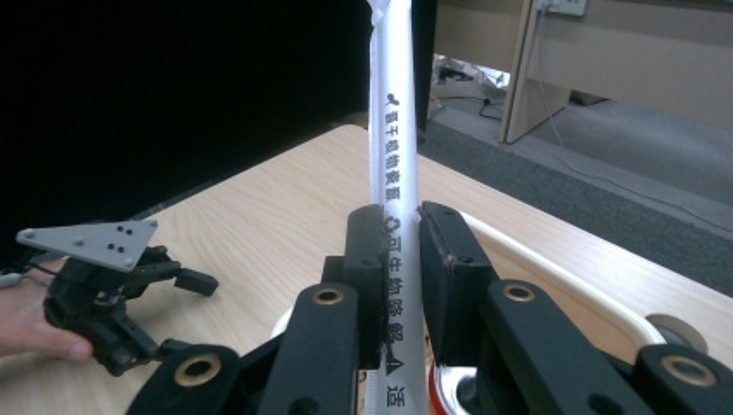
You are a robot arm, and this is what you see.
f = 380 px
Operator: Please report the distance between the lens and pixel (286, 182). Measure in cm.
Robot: Looks like 55.4 cm.
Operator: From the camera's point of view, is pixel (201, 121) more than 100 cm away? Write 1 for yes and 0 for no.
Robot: 0
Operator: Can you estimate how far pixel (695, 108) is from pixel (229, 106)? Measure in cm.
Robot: About 140.7 cm, straight-line.
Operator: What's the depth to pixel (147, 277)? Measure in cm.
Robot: Its depth is about 35.7 cm.
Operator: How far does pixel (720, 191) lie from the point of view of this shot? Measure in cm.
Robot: Depth: 139.8 cm.
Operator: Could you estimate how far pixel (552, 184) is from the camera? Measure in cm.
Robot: Roughly 149.3 cm from the viewpoint.
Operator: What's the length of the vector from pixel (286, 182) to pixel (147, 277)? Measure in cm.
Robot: My estimate is 24.1 cm.
